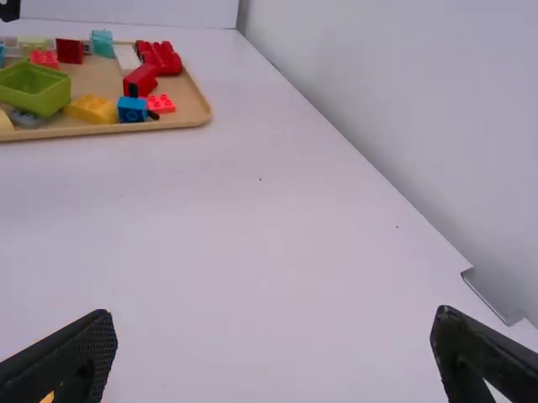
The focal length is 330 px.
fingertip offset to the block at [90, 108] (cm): left by 22 / up by 0 / forward by 34
